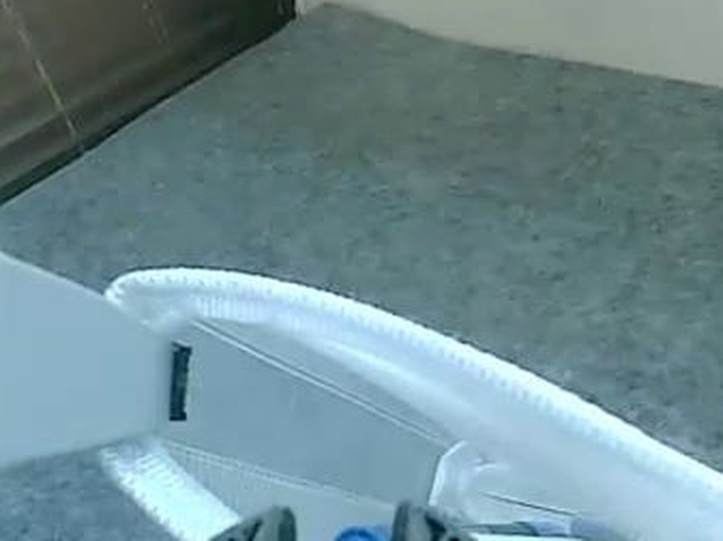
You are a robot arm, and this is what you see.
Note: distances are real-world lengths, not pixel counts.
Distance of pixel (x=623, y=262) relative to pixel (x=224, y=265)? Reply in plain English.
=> The estimated distance from pixel (x=623, y=262) to pixel (x=224, y=265) is 19.9 cm.
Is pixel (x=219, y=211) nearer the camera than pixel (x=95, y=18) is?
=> yes
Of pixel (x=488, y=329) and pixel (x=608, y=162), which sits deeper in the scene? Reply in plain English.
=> Between pixel (x=488, y=329) and pixel (x=608, y=162), the more distant from the lens is pixel (x=608, y=162).
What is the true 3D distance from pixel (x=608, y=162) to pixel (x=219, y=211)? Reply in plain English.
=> distance from pixel (x=608, y=162) to pixel (x=219, y=211) is roughly 20.9 cm
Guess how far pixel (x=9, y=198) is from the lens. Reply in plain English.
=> The range from the camera to pixel (x=9, y=198) is 63.4 cm.
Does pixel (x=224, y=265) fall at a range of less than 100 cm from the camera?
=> yes
